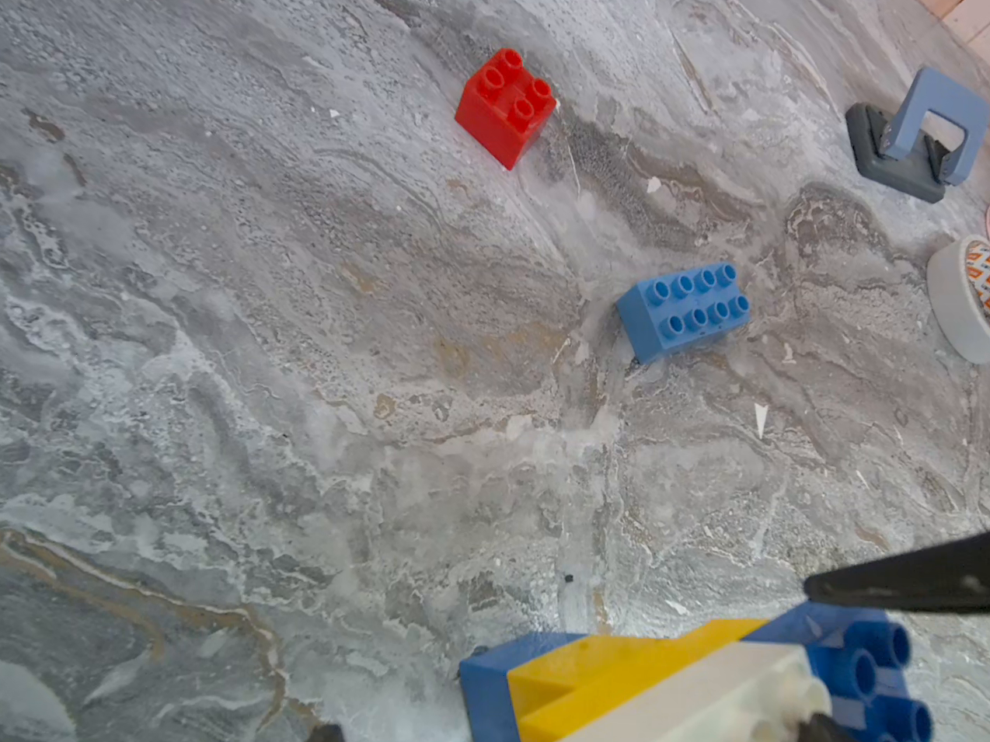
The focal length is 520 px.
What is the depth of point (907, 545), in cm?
31.5
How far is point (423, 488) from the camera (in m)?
0.190
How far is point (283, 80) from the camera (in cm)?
20.0
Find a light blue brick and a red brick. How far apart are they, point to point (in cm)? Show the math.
Light blue brick: at (684, 311), depth ≈ 24.6 cm
Red brick: at (504, 106), depth ≈ 22.4 cm
Difference across the image ≈ 11.3 cm
Depth difference = 24.6 − 22.4 = 2.2 cm
Straight-line distance = √(difference across the image² + depth difference²) = √(11.3² + 2.2²) = 11.5 cm
